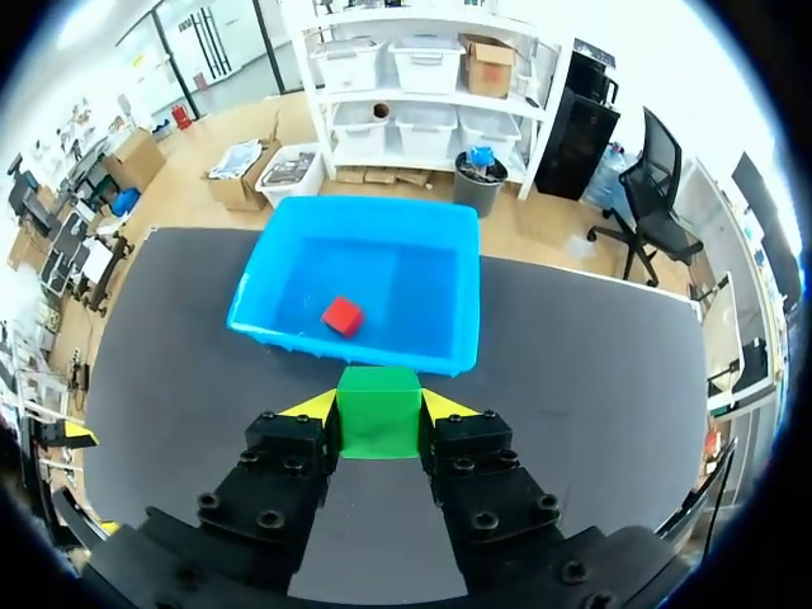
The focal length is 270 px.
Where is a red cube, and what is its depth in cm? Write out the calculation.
Pixel: (343, 316)
Edges: (335, 329), (354, 303)
Span in the image = sqrt((354 - 335)^2 + (329 - 303)^2) = 32 px
True span ≈ 3.1 cm
Distance from the camera = focal length * true span / span in the image = 270 * 3.1 / 32 = 26.2 cm
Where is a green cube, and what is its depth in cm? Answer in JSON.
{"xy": [378, 400], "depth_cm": 9.8}
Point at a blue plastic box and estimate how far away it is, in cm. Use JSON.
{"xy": [401, 256], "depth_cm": 31.6}
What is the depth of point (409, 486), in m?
0.206
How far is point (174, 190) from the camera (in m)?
1.649
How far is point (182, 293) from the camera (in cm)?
31.6
